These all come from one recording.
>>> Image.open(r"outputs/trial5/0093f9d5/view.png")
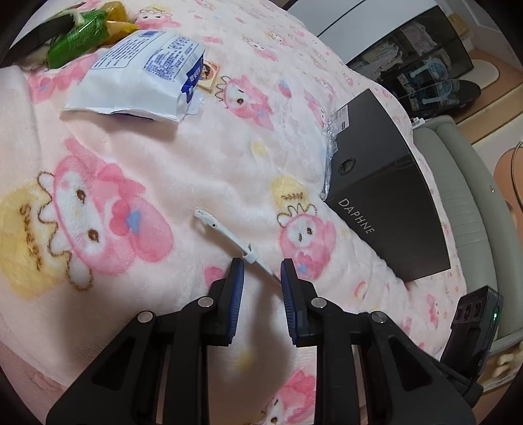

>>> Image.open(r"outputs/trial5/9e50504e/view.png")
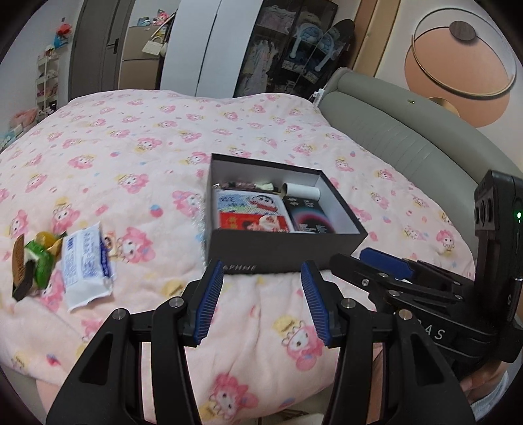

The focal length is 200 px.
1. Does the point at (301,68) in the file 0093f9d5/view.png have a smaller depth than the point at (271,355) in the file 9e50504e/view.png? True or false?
false
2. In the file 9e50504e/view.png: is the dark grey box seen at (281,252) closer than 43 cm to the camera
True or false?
true
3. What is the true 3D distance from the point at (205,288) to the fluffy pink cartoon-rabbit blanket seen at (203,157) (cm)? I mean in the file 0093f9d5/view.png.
8.5 cm
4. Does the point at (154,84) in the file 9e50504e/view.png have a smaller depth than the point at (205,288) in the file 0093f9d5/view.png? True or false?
false
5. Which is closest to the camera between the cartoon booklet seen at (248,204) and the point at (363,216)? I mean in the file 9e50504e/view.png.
the cartoon booklet seen at (248,204)
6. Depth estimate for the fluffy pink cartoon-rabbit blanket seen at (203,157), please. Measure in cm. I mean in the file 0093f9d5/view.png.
13.0 cm
